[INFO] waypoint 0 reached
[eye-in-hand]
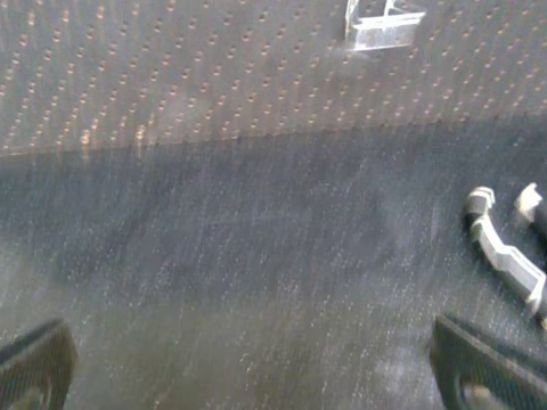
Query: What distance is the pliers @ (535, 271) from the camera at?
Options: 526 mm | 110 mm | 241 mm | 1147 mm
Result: 241 mm
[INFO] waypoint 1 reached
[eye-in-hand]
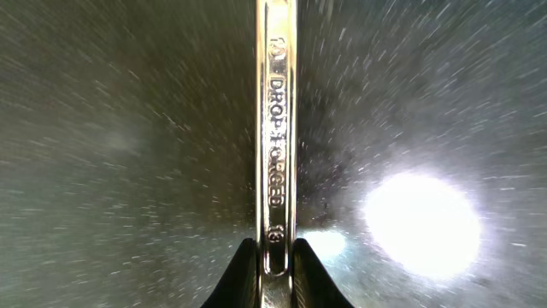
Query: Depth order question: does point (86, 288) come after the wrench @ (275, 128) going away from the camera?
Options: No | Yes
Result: Yes
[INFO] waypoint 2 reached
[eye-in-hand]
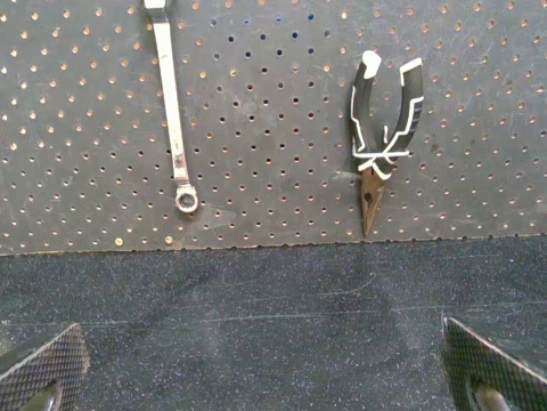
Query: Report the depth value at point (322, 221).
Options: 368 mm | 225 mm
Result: 368 mm
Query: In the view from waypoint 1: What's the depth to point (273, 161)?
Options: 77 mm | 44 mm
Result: 77 mm
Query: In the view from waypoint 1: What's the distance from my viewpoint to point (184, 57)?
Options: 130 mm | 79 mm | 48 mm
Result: 130 mm
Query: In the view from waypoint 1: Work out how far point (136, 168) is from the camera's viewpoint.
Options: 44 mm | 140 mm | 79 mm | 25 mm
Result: 140 mm
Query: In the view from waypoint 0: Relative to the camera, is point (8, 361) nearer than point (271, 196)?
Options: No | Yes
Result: Yes
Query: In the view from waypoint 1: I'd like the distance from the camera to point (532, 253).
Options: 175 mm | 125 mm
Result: 125 mm
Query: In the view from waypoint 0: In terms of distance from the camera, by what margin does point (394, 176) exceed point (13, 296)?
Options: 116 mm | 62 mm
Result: 62 mm
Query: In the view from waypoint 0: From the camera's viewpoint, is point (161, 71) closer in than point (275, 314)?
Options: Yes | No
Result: No
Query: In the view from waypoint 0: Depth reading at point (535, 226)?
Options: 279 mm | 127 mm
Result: 279 mm
